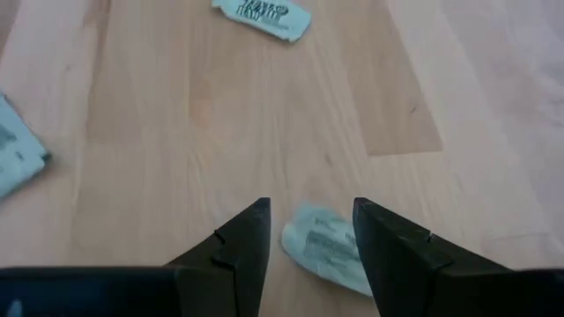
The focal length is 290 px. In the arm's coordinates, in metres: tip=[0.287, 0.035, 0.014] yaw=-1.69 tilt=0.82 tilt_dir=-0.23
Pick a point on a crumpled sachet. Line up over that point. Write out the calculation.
Crumpled sachet: at (328, 246)
Going straight down, the gripper lands at: (298, 226)
Offset right in the image ≈ 0.013 m
Offset up in the image ≈ -0.009 m
Image right, in the arm's axes = (cos(yaw), sin(yaw)) = (cos(-1.69), sin(-1.69)) = (-0.119, -0.993)
Image up, in the arm's axes = (-sin(yaw), cos(yaw)) = (0.993, -0.119)
Move = offset right × image right + offset up × image up = 0.013 × (-0.119, -0.993) + (-0.009) × (0.993, -0.119) = (-0.010, -0.012) m
New position = tip + move = (0.287, 0.035) + (-0.010, -0.012) = (0.277, 0.023) m
Distance to move = √((-0.010)² + (-0.012)²) = 0.016 m
Lined up before the move (within 0.02 m)? 0.016 < 0.02, so yes
